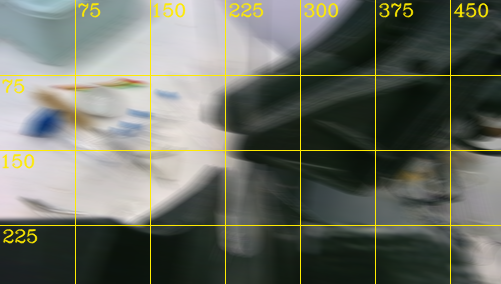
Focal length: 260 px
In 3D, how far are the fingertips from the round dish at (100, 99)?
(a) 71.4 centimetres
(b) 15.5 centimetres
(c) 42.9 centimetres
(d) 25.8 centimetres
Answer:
(c) 42.9 centimetres
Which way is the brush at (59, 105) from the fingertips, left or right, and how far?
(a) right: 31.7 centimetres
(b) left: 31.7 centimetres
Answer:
(b) left: 31.7 centimetres
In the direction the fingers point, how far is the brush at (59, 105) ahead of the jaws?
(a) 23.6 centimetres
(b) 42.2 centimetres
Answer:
(a) 23.6 centimetres
